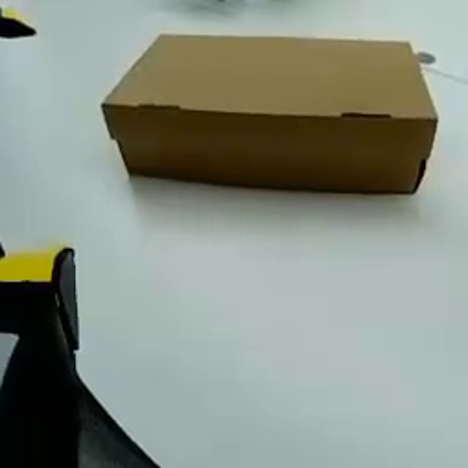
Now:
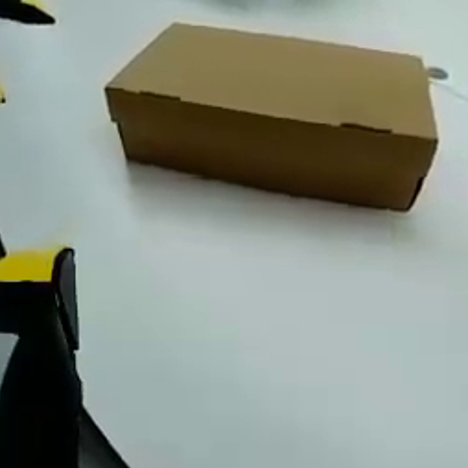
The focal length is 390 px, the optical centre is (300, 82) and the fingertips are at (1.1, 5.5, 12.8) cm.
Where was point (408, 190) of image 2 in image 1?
[412, 173]
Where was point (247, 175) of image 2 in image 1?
[250, 176]
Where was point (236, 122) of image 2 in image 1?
[236, 124]
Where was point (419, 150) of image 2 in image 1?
[419, 132]
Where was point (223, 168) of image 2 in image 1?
[225, 172]
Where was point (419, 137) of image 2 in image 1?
[419, 119]
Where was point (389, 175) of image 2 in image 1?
[392, 161]
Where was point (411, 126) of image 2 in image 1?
[409, 109]
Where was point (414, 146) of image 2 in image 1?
[414, 129]
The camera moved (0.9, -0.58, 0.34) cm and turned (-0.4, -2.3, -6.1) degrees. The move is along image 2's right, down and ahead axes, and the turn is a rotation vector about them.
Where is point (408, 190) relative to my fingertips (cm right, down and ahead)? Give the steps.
Match in image 1: (412, 173)
Lens distortion: too large to triangulate
Depth by eye: about 32.8 cm
Right of the camera: about 9.6 cm
Down from the camera: about 9.7 cm
From the fingertips = (right, down, depth) - fingertips = (9.6, 9.7, 32.8) - (1.1, 5.5, 12.8) = (8.5, 4.2, 20.0) cm
Between the fingers? no
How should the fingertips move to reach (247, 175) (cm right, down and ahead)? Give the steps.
Match in image 1: (250, 176)
Lens distortion: small
Without the rotation = (250, 176) rotated by (0.4, 2.3, 6.1) degrees = (256, 168)
Shift in x = 256 - 247 = 9 px, too small to triangulate
Depth by eye: about 35.2 cm
Right of the camera: about -4.9 cm
Down from the camera: about 8.7 cm
From the fingertips = (right, down, depth) - fingertips = (-4.9, 8.7, 35.2) - (1.1, 5.5, 12.8) = (-6.0, 3.2, 22.4) cm
Between the fingers? no
